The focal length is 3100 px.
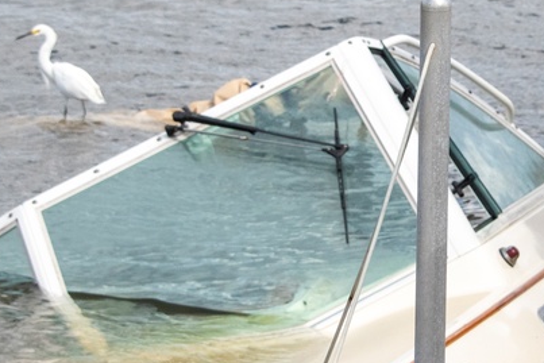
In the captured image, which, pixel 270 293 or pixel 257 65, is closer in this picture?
pixel 270 293

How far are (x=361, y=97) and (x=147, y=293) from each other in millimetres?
1016

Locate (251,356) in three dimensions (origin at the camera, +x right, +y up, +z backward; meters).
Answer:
(-0.07, -0.59, -10.39)

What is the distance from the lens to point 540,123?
23.5 metres

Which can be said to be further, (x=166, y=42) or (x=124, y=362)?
(x=166, y=42)

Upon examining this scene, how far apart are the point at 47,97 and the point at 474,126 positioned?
14.1m

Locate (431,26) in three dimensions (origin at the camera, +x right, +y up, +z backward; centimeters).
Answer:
(28, 28, -552)

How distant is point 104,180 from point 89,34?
18716 millimetres

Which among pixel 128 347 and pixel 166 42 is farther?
pixel 166 42

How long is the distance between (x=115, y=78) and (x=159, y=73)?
0.43 meters

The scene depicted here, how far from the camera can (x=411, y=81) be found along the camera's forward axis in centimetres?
1123

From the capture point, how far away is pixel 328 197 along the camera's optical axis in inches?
421

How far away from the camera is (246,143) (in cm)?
1089

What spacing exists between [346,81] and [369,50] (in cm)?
31

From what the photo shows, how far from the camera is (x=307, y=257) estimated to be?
34.6 ft

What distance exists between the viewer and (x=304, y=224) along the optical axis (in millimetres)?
10686

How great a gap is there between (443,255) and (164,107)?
1896cm

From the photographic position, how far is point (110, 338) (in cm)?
1132

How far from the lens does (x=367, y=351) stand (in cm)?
958

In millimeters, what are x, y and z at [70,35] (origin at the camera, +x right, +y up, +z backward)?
(-1910, 1385, -29497)

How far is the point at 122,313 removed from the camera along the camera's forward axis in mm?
11103
